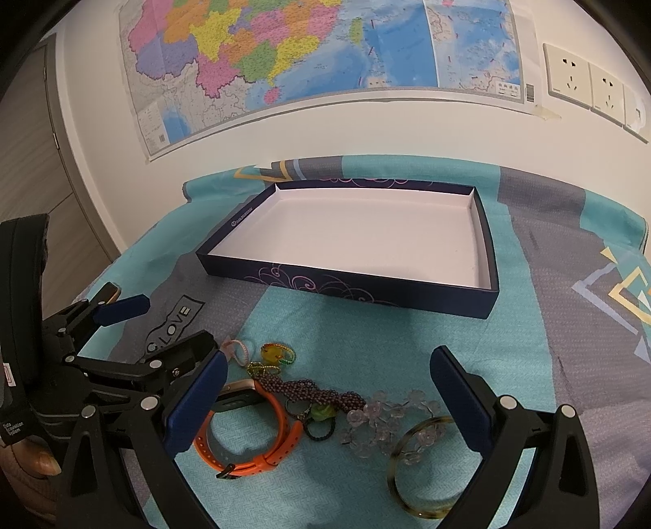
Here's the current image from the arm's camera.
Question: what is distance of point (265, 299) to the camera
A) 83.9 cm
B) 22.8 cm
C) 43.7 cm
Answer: B

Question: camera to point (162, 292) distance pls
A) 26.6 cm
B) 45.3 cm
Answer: A

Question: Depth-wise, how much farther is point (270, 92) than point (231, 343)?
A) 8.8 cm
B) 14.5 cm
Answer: B

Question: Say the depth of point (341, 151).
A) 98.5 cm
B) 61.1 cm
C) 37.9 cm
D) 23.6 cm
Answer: C

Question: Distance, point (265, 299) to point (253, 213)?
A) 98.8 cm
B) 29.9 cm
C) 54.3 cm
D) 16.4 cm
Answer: D

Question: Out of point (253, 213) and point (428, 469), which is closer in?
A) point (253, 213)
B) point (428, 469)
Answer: B

